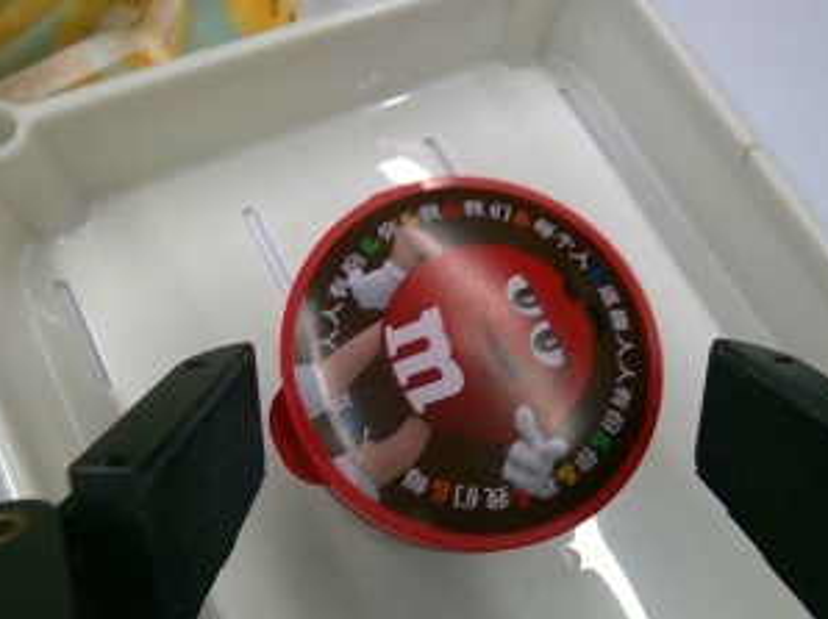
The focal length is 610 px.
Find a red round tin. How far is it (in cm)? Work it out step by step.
Pixel: (465, 409)
Endpoints: (445, 549), (497, 181)
Size in pixels = √((497 - 445)² + (549 - 181)²) = 372 px
Physical size ≈ 6.3 cm
Depth = focal length · physical size / size in pixels = 610 · 6.3 / 372 = 10.3 cm
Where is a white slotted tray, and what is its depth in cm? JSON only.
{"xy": [120, 206], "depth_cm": 17.7}
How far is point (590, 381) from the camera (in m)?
0.10
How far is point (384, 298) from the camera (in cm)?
9.9
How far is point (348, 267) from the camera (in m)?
0.10
